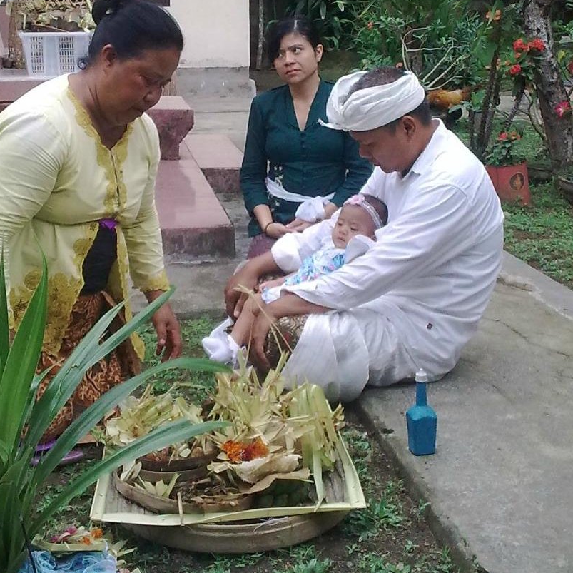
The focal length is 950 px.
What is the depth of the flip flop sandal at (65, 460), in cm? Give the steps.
Edge pixels: (34, 452), (83, 456)
Physical span ≈ 15.8 cm
Span in the image = √((83 - 34)² + (456 - 452)²) = 49 px
Depth = focal length · physical span / span in the image = 950 · 15.8 / 49 = 306.3 cm
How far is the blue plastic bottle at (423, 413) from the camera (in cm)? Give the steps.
Edge pixels: (421, 371), (421, 456)
Physical span ≈ 25.7 cm
Span in the image = 456 - 371 = 85 px
Depth = focal length · physical span / span in the image = 950 · 25.7 / 85 = 287.2 cm
